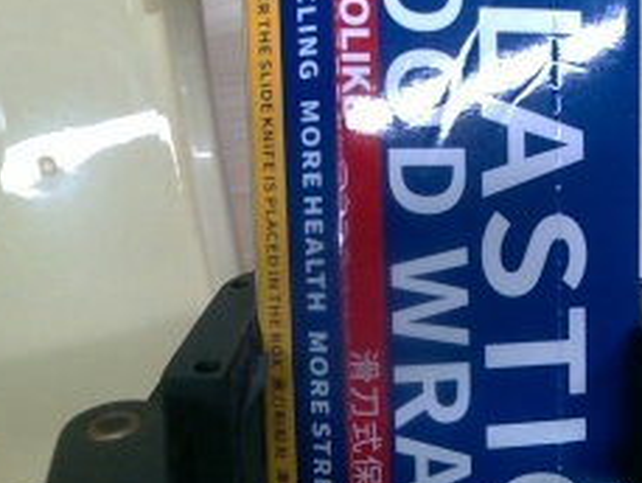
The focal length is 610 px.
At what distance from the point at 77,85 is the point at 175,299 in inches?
4.74

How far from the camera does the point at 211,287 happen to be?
34.1cm

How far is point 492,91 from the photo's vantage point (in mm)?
80

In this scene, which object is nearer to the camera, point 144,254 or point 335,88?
point 335,88

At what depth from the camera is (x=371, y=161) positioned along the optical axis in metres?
0.080

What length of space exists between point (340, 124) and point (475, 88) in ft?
0.061

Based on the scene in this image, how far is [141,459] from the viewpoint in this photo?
63 mm

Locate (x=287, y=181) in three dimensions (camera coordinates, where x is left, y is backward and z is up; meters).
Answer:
(0.004, -0.081, 0.008)

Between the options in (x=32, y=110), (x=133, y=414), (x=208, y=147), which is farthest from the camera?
(x=32, y=110)

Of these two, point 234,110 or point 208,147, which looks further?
point 234,110

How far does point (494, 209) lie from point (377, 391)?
0.095ft

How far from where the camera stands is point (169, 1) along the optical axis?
17.5 cm

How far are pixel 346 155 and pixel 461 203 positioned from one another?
0.054 feet

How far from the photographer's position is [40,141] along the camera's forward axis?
1.070ft

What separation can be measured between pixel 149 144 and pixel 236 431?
0.283 meters

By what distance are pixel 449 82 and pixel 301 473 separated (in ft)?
0.182

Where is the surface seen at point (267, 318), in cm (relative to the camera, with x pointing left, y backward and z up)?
(0.7, -8.2, -1.0)

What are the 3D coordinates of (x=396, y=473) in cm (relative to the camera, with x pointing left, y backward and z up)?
(-1.0, -8.0, -3.1)

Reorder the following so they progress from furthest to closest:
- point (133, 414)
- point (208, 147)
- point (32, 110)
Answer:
1. point (32, 110)
2. point (208, 147)
3. point (133, 414)

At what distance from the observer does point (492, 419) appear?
8.0cm

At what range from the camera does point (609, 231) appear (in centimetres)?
8.1

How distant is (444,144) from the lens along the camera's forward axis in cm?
8.0
